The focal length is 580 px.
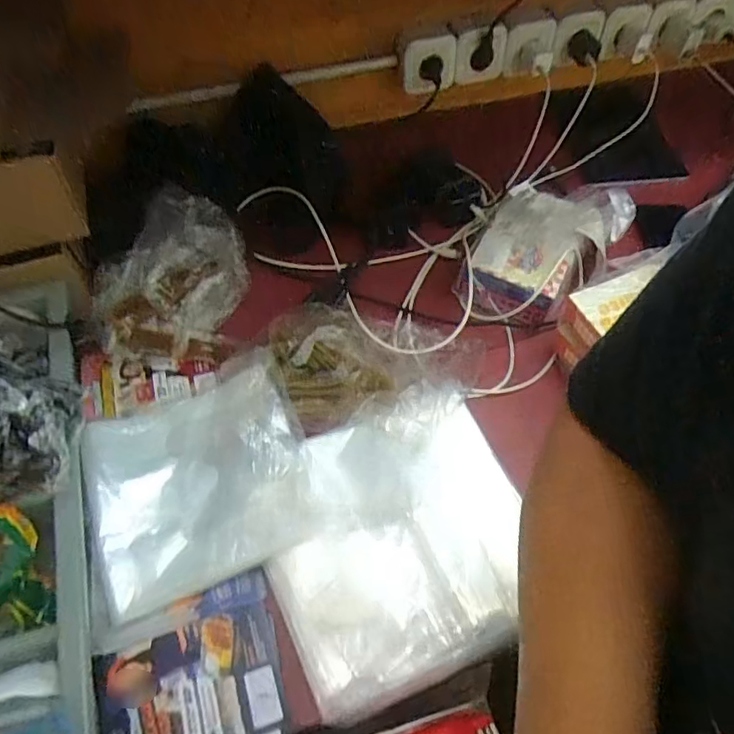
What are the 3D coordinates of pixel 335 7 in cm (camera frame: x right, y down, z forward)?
(-4.2, -47.9, 77.2)

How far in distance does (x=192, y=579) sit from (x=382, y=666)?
0.609 feet

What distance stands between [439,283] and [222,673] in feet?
1.615

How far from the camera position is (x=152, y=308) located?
66.2 centimetres

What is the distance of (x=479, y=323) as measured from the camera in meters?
0.686

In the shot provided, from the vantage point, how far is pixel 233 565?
1.728ft

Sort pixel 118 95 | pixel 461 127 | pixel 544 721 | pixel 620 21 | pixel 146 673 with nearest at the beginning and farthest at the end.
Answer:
pixel 544 721, pixel 146 673, pixel 118 95, pixel 620 21, pixel 461 127

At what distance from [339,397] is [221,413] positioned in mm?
125

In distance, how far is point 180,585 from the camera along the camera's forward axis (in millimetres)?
525

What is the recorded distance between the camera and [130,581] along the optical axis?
52.2cm

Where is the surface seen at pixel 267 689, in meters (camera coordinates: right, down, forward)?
(-0.084, 0.274, 0.491)

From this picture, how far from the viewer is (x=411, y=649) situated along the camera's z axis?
48.5cm

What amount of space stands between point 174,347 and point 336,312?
0.190 meters

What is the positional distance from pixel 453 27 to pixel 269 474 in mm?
667

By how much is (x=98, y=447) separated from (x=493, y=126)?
0.863 metres

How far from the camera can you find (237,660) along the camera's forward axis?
1.644 feet

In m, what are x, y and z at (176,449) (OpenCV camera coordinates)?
(-0.197, 0.085, 0.599)

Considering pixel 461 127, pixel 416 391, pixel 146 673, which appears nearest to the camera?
pixel 146 673

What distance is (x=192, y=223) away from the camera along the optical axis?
66.2 centimetres

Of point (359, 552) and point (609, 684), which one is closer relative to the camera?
point (609, 684)

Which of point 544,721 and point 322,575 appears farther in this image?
point 322,575

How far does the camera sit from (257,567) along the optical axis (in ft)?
1.749

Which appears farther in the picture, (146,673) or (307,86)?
(307,86)
